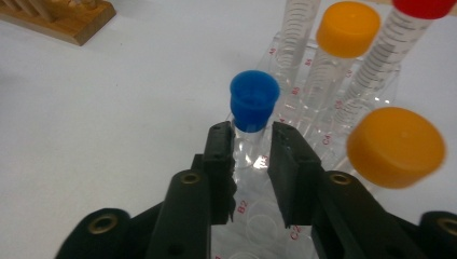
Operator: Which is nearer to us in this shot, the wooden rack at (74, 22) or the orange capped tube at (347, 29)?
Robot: The orange capped tube
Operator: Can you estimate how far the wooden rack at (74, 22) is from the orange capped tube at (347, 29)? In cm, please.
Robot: 30.6cm
